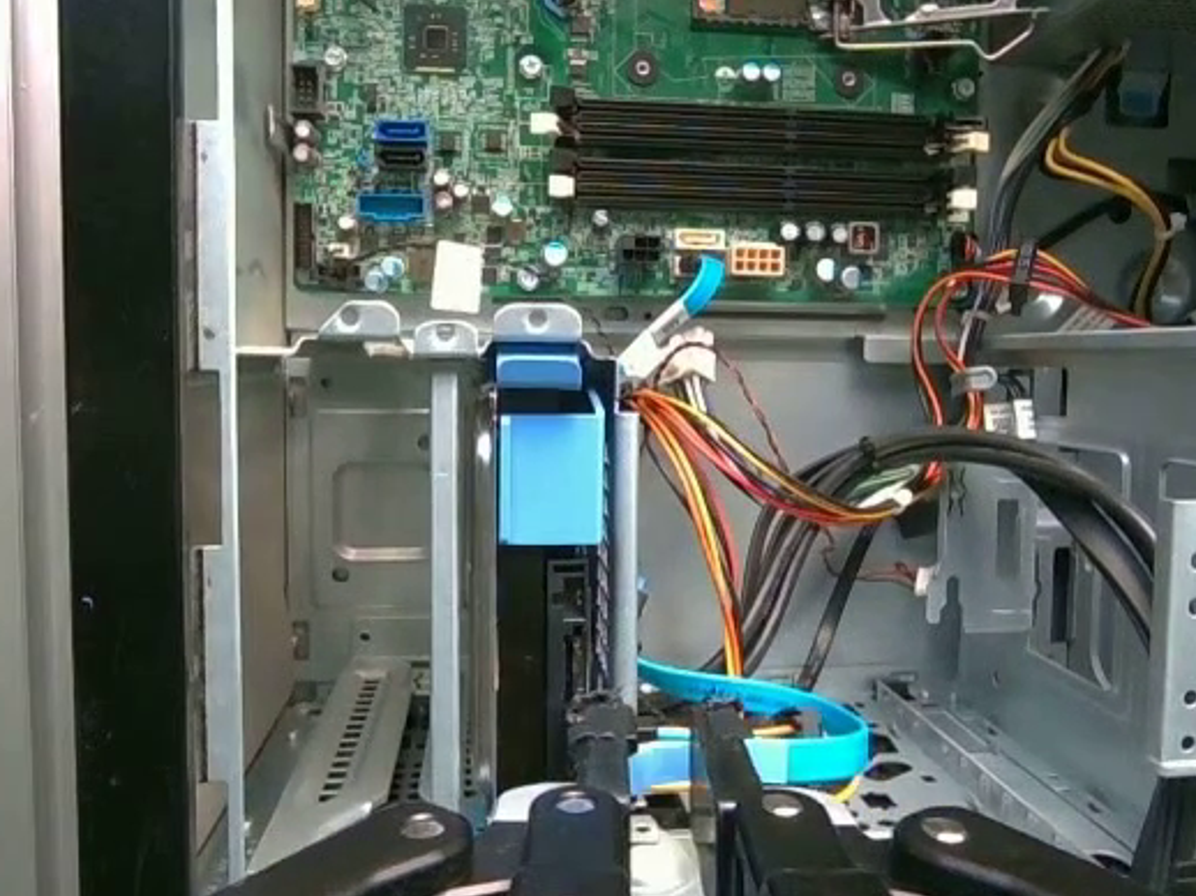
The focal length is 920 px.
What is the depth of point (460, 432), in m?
0.19
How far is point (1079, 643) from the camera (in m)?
0.34
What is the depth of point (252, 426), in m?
0.28
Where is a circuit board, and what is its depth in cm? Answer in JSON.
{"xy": [566, 72], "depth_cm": 31.9}
